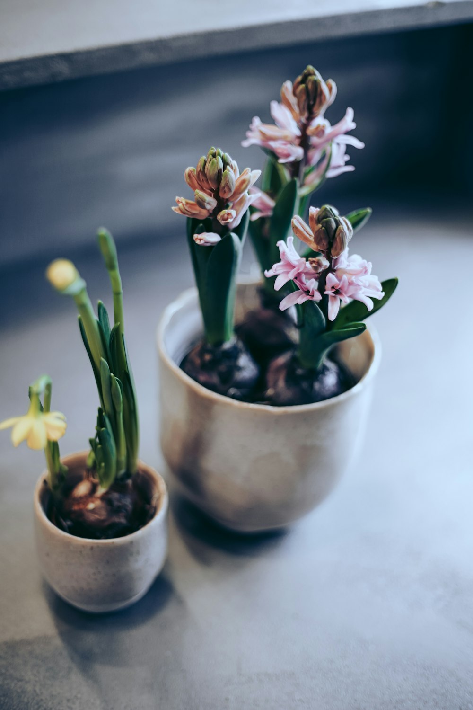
Measured from the camera, the white glazed pot @ column 255, row 437 is 68.3 cm away.
The 3D distance between the green foliage @ column 109, row 376 and the pink flower cluster @ column 317, row 140 comes to 22.2 cm.
The true width of the pink flower cluster @ column 317, row 140 is 7.9 cm.
From the look of it, the hyacinth plant @ column 219, row 267 is 67.1 cm from the camera.
Edge to edge, the white glazed pot @ column 255, row 437 spans 16.7 cm.
